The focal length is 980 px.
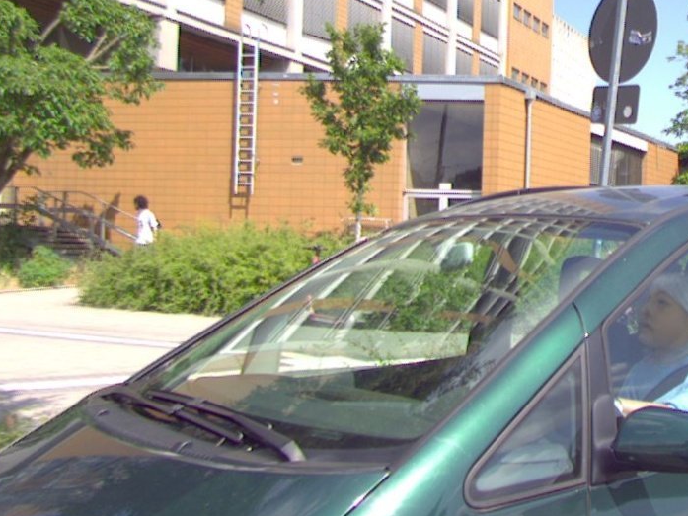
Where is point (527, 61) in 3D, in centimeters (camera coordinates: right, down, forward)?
(1100, -1128, 5739)

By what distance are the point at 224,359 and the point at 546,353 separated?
130 cm

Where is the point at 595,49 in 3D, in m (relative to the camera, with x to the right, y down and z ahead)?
(1.57, -1.25, 5.95)

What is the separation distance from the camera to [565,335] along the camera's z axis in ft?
12.3

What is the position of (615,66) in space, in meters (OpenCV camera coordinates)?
(1.64, -1.12, 5.75)

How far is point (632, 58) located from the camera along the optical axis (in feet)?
18.8

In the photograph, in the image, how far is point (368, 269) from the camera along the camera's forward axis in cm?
343

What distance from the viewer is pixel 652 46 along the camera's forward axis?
5.56m

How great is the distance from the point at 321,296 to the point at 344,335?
0.50ft

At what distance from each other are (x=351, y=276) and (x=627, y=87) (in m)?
3.17

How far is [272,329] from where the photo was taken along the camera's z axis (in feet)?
10.7

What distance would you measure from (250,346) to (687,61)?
240 feet

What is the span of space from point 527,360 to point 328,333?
886mm

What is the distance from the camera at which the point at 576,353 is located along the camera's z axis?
3721mm

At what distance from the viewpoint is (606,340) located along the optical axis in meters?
3.51

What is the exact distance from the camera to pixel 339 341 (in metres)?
3.49

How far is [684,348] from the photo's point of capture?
14.3ft

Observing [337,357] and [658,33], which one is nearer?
[337,357]

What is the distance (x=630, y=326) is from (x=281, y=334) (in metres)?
1.24
